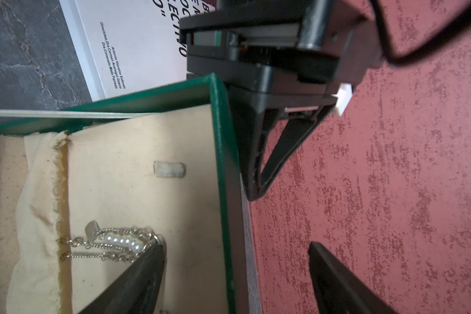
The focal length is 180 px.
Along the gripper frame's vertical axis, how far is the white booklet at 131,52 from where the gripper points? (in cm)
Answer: 9.4 centimeters up.
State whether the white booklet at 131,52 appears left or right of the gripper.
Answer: Left.
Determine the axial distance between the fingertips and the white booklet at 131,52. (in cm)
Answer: About 16.6 centimeters.
